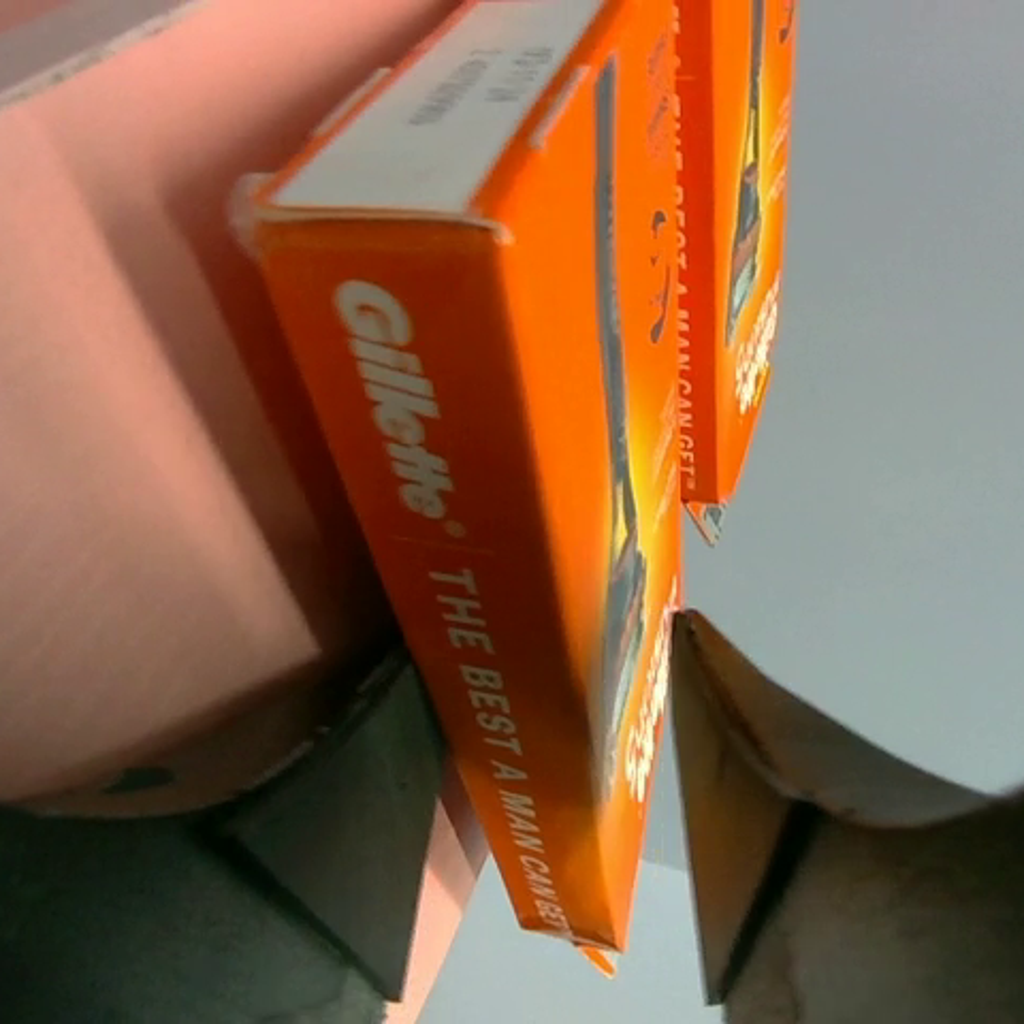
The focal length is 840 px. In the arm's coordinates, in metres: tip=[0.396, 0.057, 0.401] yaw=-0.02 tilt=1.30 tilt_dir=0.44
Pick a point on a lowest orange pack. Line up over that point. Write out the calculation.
Lowest orange pack: pixel (464, 244)
Going straight down, the gripper lands at: (562, 618)
Error right in the image ≈ -0.058 m
Error up in the image ≈ 0.071 m
Image right, in the arm's axes = (cos(yaw), sin(yaw)) = (cos(-0.02), sin(-0.02)) = (1.000, -0.020)
Image up, in the arm's axes = (-sin(yaw), cos(yaw)) = (0.020, 1.000)
Move = error right * image right + error up * image up = -0.058 * (1.000, -0.020) + 0.071 * (0.020, 1.000) = (-0.057, 0.072) m
Target = tip + move = (0.396, 0.057) + (-0.057, 0.072) = (0.339, 0.129) m
Length of the move = sqrt((-0.057)^2 + 0.072^2) = 0.092 m
Lined up before moving (within 0.02 m)? 0.092 >= 0.02, so no
